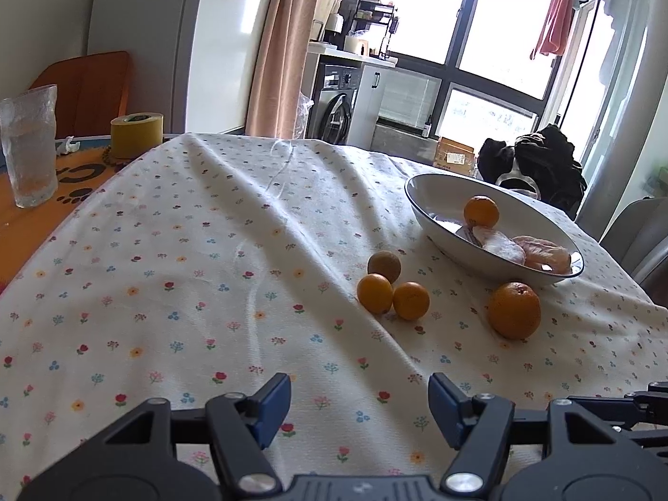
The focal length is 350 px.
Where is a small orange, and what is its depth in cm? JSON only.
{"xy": [411, 297], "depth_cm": 23.0}
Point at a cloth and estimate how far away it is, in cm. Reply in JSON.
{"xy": [542, 153], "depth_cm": 110.9}
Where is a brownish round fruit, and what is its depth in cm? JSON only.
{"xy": [513, 314], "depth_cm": 23.4}
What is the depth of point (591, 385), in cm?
22.7
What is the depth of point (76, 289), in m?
0.18
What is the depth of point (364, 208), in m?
0.36
